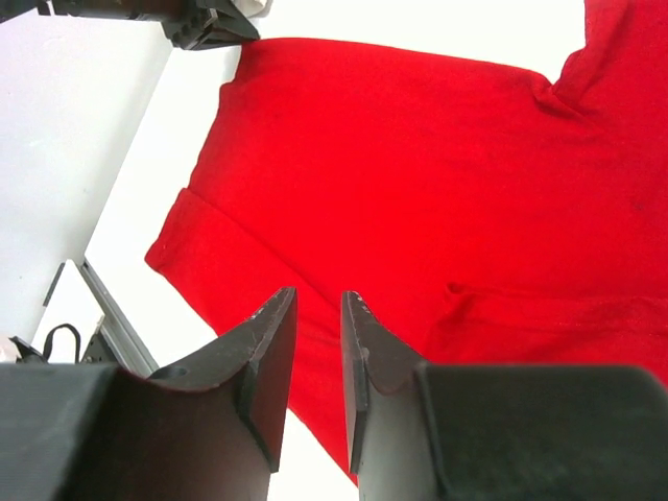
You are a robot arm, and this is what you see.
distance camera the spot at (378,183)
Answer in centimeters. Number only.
36.1
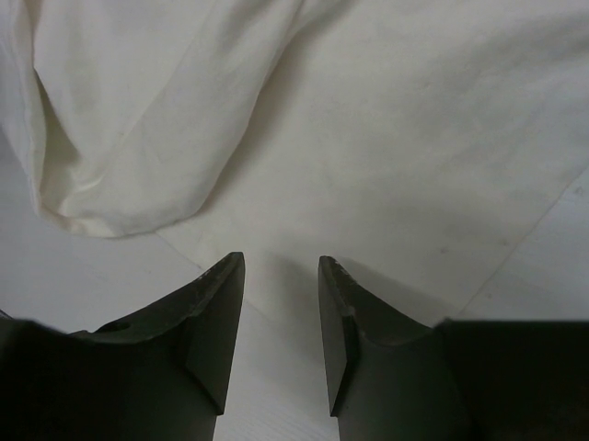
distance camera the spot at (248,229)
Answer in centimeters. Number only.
18.8
